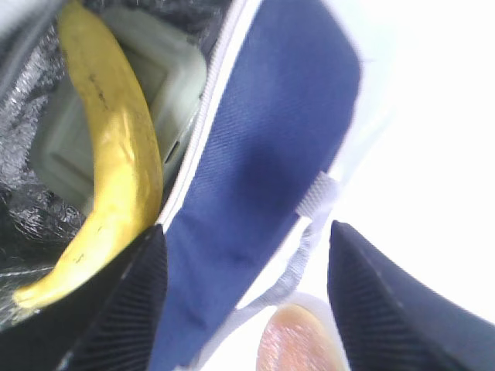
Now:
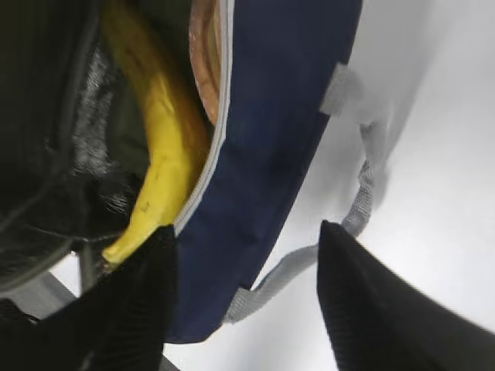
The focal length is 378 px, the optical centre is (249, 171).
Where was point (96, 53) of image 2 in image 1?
[35, 53]
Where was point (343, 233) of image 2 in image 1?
on the gripper
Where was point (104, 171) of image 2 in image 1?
[19, 181]
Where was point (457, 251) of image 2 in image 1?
hidden
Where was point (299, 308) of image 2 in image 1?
[213, 359]
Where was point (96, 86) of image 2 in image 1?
[27, 88]
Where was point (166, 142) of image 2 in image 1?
[119, 192]
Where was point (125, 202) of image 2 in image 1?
[39, 222]
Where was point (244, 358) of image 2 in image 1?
out of view
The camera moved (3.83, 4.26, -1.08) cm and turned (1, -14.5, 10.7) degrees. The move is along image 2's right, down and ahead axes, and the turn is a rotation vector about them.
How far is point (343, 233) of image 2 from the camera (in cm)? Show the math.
Same point in image 1: it moves with the camera, so can't triangulate
Estimated depth ≈ 11.0 cm
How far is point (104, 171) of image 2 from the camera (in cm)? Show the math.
Same point in image 1: (19, 181)
Lens distortion: small
Corrected for the turn = (19, 181) rotated by (-1, 14.5, -10.7) degrees = (140, 216)
Shift in y = 216 − 171 = 45 px
Pixels from centre = 216 − 171 = 45 px
Depth = (focal length × move down − pixels from centre × move ahead) ÷ shift = (378 × 4.26 − 45 × (-1.08)) ÷ 45 = (1610.28 − (-48.6)) ÷ 45 = 1658.88 ÷ 45 = 36.9 cm
